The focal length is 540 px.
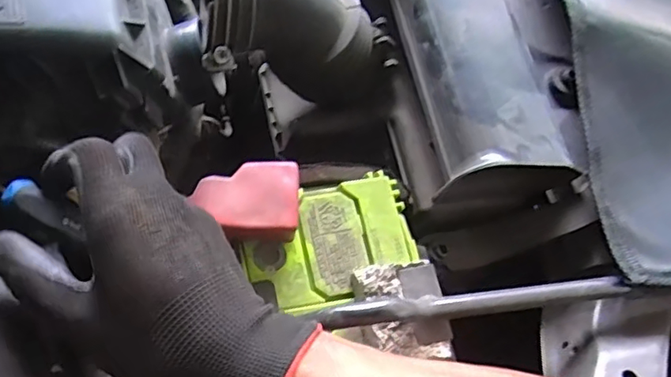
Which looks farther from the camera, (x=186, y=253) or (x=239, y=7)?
(x=239, y=7)

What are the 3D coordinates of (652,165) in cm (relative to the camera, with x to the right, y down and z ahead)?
(22.7, -1.4, 45.4)

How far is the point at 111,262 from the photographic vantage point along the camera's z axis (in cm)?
22.9

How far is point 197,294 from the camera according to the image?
0.24 meters

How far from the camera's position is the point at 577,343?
1.338 ft

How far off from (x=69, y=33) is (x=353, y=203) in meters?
0.22

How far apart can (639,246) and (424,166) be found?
15.0 centimetres

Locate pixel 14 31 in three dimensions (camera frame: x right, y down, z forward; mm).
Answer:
(-179, -89, 284)

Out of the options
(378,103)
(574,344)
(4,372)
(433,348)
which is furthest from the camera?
(378,103)

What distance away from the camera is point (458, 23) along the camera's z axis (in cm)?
42.7

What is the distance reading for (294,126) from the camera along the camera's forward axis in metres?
0.46

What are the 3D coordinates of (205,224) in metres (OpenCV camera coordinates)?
(-0.066, 0.018, 0.264)

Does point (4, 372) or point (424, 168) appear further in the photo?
point (424, 168)

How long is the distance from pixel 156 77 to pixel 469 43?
8.85 inches

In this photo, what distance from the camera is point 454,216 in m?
0.44

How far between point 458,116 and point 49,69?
27.1cm

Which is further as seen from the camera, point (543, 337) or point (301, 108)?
point (301, 108)

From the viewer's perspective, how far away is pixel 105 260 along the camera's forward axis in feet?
0.76

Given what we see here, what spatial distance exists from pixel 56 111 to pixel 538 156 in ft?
1.05

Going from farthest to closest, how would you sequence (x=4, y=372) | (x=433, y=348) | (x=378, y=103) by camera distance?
1. (x=378, y=103)
2. (x=433, y=348)
3. (x=4, y=372)

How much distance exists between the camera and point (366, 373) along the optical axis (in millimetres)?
251

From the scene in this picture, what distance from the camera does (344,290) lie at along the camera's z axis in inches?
14.67

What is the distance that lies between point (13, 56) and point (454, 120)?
28.9 centimetres
